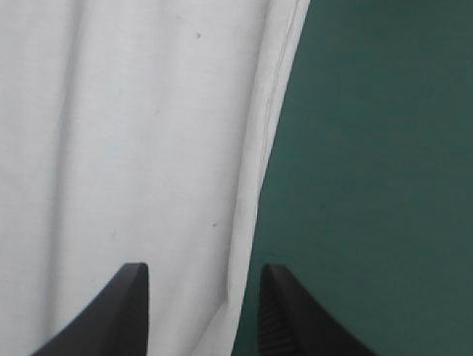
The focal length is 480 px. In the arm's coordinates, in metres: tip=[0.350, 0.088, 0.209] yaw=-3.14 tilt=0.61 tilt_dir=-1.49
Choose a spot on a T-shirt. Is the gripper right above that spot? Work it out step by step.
T-shirt: pixel (62, 135)
Going straight down, the gripper lands at: (212, 296)
Offset right in the picture ~ -0.086 m
Offset up in the picture ~ 0.086 m
Picture right, in the arm's axes = (cos(yaw), sin(yaw)) = (cos(-3.14), sin(-3.14)) = (-1.000, -0.002)
Picture up, in the arm's axes = (-sin(yaw), cos(yaw)) = (0.002, -1.000)
Move = offset right * picture right + offset up * picture up = -0.086 * (-1.000, -0.002) + 0.086 * (0.002, -1.000) = (0.086, -0.086) m
Goal = tip + move = (0.350, 0.088) + (0.086, -0.086) = (0.436, 0.002) m
Distance to move = sqrt(0.086**2 + (-0.086)**2) = 0.122 m
Lined up (within 0.02 m)? 0.122 >= 0.02, so no
